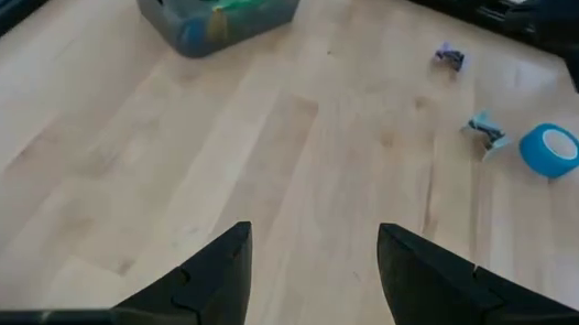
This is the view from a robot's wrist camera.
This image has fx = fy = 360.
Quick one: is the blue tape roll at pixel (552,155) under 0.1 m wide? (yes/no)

Yes.

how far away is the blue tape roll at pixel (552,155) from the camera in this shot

Roughly 39.9 cm.

